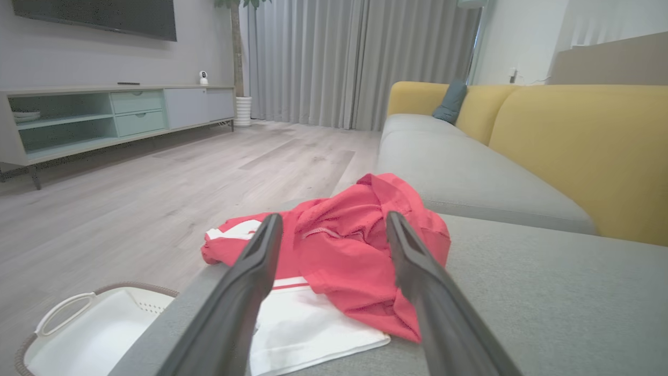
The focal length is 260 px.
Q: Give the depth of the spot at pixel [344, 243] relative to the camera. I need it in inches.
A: 11.8 in
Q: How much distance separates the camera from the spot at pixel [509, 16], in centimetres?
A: 232.6 cm
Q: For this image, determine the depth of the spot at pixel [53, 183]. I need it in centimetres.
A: 140.5 cm
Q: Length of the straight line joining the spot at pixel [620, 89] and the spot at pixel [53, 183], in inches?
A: 100.2 in
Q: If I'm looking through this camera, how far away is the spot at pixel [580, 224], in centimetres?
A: 64.4 cm
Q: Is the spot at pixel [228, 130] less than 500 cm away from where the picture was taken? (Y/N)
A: Y
